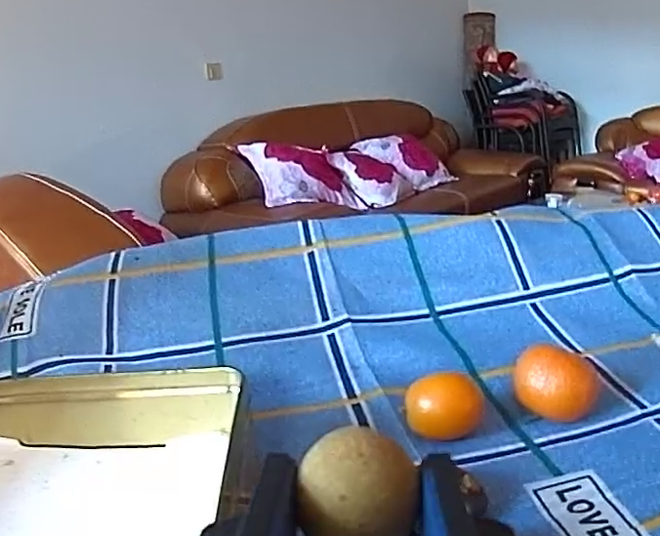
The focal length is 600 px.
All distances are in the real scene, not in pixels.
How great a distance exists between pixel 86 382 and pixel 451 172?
3.291 m

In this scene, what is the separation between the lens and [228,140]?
2.834 metres

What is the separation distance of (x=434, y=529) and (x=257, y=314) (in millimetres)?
336

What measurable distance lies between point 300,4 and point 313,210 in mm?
1546

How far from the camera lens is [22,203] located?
1.259 metres

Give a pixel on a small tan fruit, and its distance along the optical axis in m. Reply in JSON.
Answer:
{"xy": [355, 507], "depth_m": 0.101}

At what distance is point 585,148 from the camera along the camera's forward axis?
409.6 centimetres

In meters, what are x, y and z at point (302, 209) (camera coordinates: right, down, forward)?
(-0.112, -0.235, 2.383)

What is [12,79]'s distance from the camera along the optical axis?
7.054 ft

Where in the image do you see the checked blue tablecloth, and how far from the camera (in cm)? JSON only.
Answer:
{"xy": [375, 290], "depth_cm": 43.5}

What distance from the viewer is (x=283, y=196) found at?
2471mm

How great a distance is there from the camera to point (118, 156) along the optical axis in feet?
8.481

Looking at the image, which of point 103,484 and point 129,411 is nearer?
point 103,484

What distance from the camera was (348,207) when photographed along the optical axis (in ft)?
8.234

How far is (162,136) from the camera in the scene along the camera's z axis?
107.72 inches

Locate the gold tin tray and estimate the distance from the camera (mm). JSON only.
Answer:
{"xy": [82, 407], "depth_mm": 288}

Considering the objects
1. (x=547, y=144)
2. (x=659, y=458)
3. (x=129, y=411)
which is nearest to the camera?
(x=659, y=458)

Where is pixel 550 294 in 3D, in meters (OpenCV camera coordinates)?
(0.166, 0.018, 0.430)

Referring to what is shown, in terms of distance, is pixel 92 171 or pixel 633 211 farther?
pixel 92 171

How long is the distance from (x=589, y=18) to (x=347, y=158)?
246.8 centimetres
